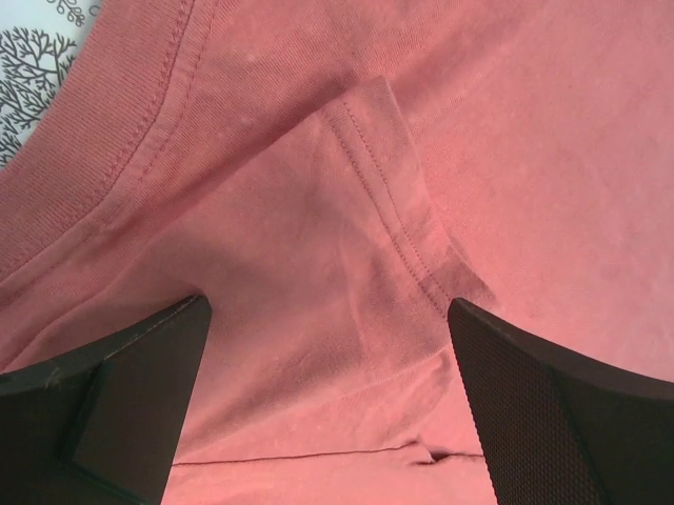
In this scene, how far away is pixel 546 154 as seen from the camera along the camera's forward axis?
0.190 m

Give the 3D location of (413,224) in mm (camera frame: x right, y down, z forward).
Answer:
(36, -14, 177)

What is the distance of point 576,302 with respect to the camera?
0.259 meters

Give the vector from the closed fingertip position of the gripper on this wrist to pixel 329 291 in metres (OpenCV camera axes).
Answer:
(0.002, -0.003, 0.025)

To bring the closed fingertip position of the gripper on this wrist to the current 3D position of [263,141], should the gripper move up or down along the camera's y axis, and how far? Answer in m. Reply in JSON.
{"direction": "up", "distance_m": 0.056}

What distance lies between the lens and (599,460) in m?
0.066

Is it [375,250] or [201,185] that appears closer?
[201,185]

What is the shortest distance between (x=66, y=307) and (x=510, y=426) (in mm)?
137

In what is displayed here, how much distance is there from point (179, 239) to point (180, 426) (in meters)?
0.060

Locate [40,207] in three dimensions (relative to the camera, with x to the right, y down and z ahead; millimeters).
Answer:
(-83, -14, 118)

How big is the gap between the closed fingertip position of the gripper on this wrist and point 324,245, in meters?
0.026

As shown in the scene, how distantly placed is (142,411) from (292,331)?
3.23 inches

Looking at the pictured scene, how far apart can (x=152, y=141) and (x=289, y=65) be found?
48mm

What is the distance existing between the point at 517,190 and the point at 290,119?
11.7 centimetres

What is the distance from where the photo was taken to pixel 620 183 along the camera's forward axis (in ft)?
0.730

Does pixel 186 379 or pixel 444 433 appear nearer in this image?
pixel 186 379

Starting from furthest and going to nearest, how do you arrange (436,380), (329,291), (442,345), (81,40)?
1. (436,380)
2. (442,345)
3. (329,291)
4. (81,40)

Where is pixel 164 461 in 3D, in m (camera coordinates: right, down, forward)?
(-0.046, 0.057, 0.114)

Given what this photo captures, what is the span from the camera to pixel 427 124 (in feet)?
0.517

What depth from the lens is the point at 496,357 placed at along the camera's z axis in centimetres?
10.7

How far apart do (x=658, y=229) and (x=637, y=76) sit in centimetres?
11.6

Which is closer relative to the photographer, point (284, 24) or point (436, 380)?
point (284, 24)

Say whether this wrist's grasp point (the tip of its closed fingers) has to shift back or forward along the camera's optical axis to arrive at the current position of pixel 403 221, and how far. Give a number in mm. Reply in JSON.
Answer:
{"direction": "forward", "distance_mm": 25}

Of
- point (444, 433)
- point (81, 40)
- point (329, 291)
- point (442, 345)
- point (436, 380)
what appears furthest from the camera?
point (444, 433)

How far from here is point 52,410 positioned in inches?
2.68

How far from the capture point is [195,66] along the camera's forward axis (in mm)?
118

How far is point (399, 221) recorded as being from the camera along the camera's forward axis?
0.173m
